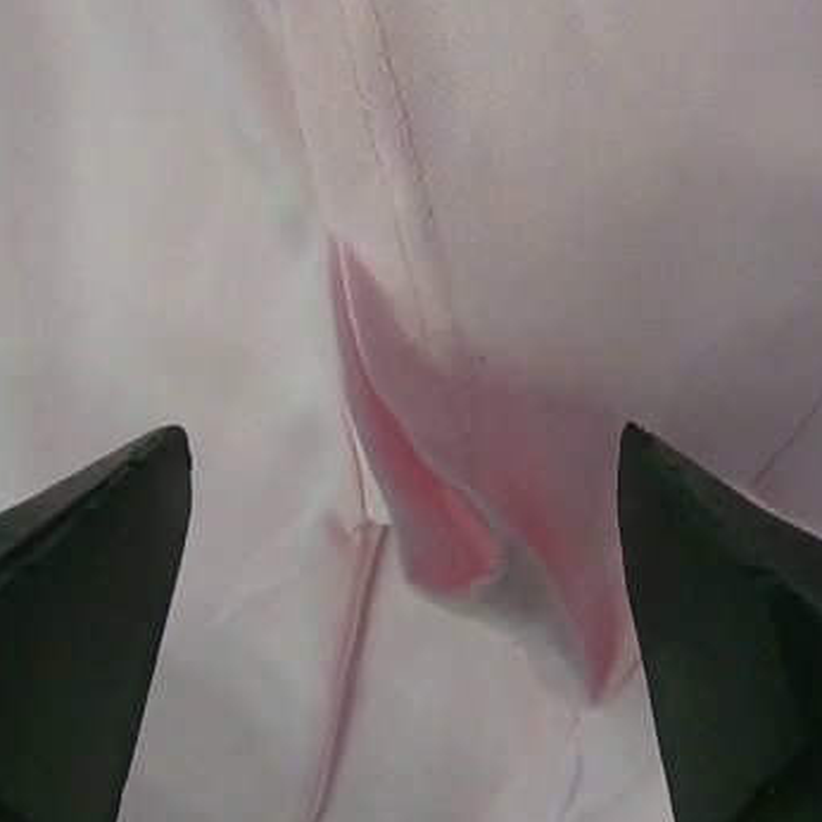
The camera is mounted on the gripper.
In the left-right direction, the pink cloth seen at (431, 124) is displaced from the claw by 0.2 inches right.
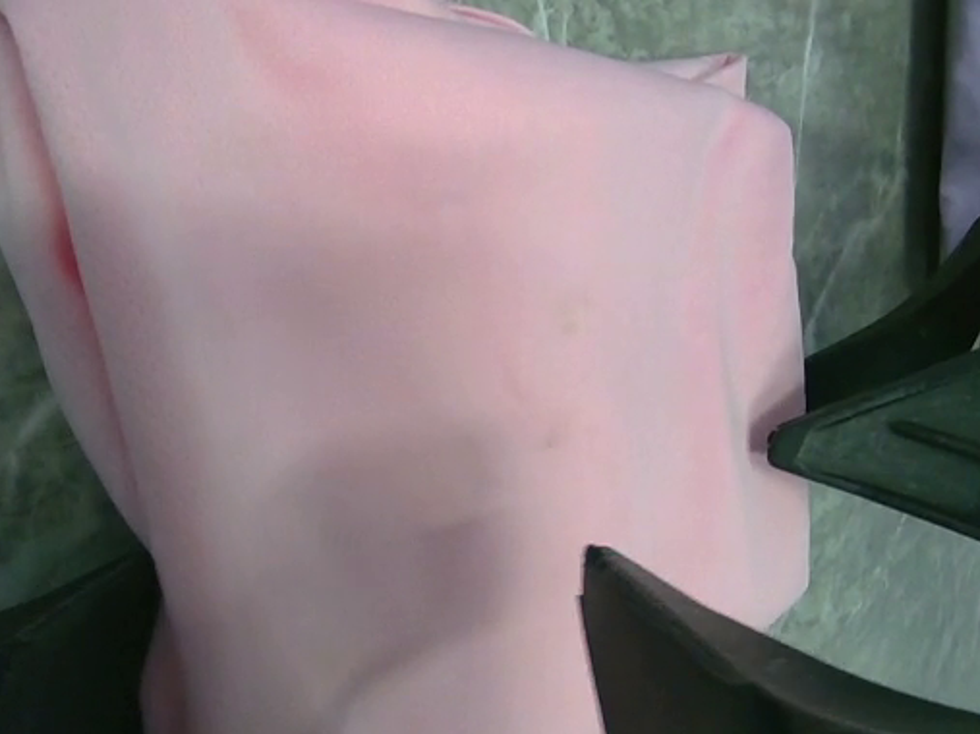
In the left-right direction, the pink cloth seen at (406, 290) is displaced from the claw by 0.2 inches right.
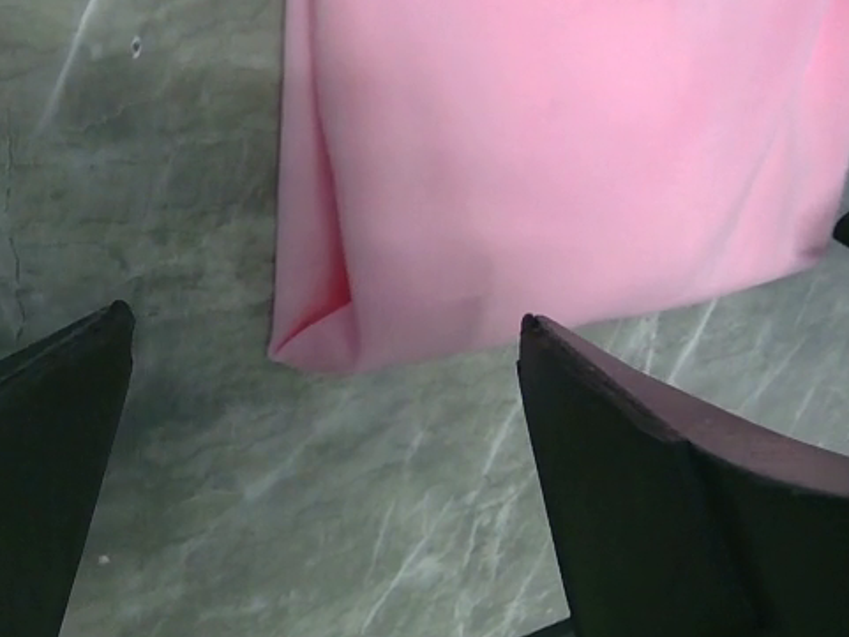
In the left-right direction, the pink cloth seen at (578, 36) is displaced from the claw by 2.5 inches right.
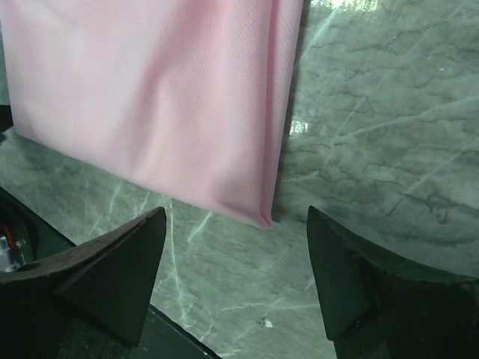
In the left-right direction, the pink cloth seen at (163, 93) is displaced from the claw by 1.6 inches left.
